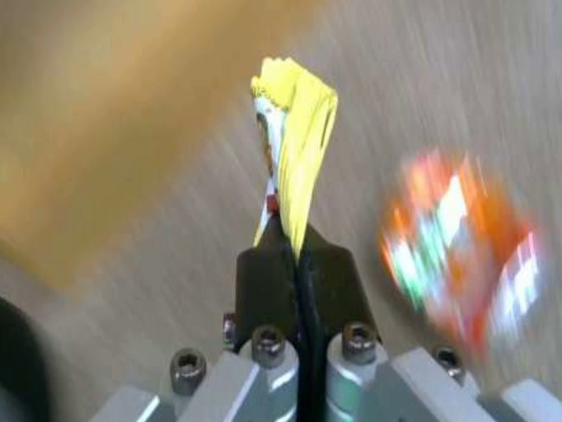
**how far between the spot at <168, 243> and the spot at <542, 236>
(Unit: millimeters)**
352 millimeters

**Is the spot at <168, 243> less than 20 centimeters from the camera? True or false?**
false

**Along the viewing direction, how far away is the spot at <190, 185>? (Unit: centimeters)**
43.4 centimeters

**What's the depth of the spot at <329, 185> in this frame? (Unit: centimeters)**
43.7 centimeters

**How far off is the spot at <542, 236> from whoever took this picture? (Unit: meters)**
0.361 meters

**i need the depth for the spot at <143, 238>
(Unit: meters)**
0.431 meters

